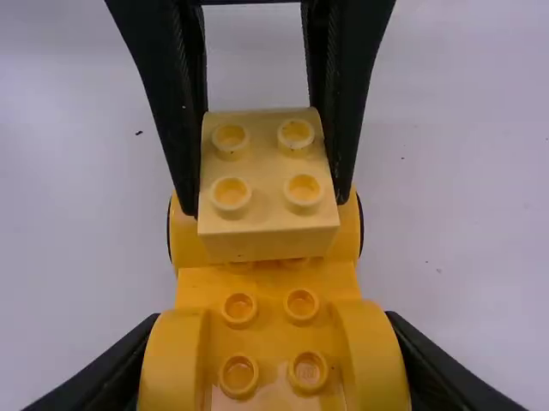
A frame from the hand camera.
To line the hand up with the block at (268, 207), how far left or right, and how far up or down? Spell it out.
Answer: Left by three millimetres, up by thirty-eight millimetres.
